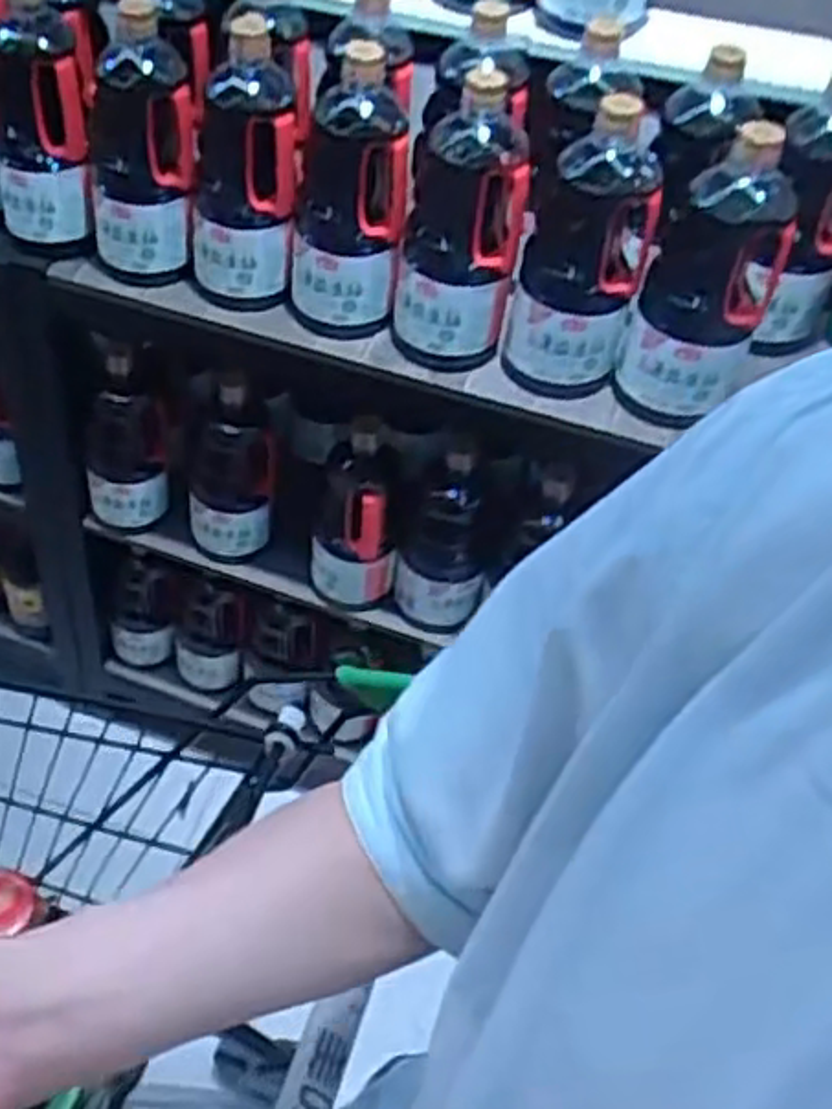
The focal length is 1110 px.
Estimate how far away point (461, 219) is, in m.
0.95
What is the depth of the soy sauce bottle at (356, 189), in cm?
102.2
